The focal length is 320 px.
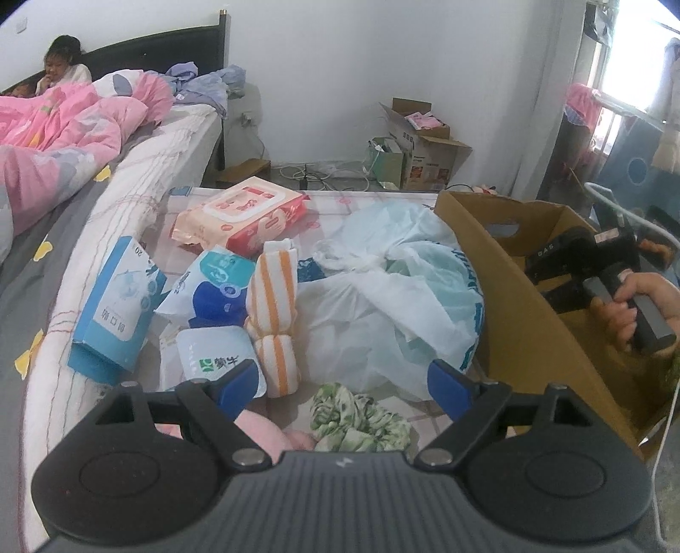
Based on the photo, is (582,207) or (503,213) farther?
(582,207)

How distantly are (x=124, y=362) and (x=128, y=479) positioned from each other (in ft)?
0.838

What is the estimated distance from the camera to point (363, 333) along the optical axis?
266mm

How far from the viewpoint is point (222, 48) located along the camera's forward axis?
4.015ft

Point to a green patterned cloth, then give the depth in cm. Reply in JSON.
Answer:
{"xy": [357, 417], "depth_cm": 24.4}

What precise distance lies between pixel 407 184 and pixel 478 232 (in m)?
1.500

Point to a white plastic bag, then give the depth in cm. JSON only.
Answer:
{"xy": [391, 306], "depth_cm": 24.8}

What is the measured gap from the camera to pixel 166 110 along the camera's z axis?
0.779m

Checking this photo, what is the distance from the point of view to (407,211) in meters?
0.323

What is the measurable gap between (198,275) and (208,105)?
1.089 metres

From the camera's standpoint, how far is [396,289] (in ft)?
0.833

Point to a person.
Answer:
(64, 68)

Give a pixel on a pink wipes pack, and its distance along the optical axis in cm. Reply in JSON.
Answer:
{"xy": [242, 213], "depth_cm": 39.7}

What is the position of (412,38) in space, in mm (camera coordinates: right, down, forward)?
(408, -1468, 1387)

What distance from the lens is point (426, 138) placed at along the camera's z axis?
4.781 feet

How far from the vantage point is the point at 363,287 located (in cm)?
26.4

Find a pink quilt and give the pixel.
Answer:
[64,136]

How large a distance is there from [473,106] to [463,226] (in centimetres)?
152.7

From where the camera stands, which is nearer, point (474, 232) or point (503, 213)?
point (474, 232)

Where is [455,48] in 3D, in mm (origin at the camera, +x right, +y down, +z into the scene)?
(652, -1393, 1355)

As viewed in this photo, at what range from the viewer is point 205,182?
117.7 centimetres

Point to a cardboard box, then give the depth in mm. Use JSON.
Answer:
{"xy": [523, 323], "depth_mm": 261}

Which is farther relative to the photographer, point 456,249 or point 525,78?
point 525,78
